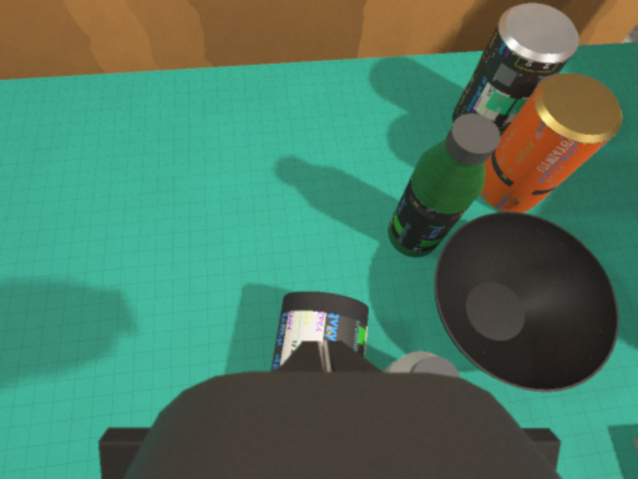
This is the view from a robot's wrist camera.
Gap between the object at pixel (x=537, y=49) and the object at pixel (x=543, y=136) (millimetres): 12 mm
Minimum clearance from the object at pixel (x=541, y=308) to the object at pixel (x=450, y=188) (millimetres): 4 mm
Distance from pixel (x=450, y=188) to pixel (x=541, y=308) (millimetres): 162 mm
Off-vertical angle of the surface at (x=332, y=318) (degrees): 82 deg
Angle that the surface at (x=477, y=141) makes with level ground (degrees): 0 deg
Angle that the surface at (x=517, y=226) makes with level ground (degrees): 63 deg
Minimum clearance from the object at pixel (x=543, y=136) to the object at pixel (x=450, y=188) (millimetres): 56 mm
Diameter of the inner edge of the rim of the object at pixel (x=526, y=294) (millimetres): 138 mm
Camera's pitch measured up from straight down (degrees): 23 deg
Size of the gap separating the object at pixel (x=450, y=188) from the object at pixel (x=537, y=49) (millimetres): 98 mm
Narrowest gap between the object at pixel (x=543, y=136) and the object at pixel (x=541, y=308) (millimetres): 29 mm
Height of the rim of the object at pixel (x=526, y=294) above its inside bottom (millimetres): 54 mm
